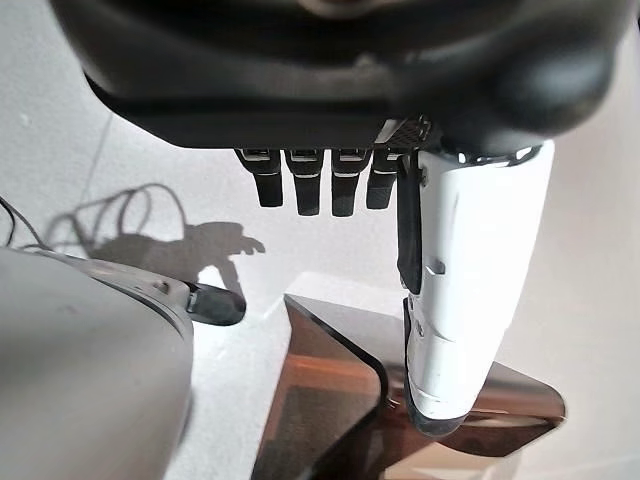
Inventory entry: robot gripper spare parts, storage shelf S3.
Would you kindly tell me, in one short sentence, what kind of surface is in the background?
It is a plain, light grey floor.
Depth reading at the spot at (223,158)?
24.2 inches
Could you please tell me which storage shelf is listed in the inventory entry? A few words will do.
Shelf S3
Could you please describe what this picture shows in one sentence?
A view from a robot's wrist shows black robotic fingers and white robot parts above a light grey floor, with a glossy brown, angular object below and shadows cast nearby.
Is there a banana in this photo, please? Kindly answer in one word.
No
